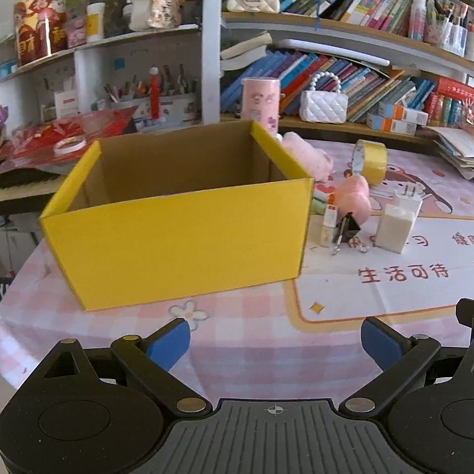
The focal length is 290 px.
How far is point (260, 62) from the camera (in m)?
0.658
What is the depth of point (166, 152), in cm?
38.4
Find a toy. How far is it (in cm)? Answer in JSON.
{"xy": [315, 162], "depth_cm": 47.0}
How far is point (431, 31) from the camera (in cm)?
54.2
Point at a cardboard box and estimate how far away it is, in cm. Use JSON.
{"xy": [197, 210], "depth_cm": 23.2}
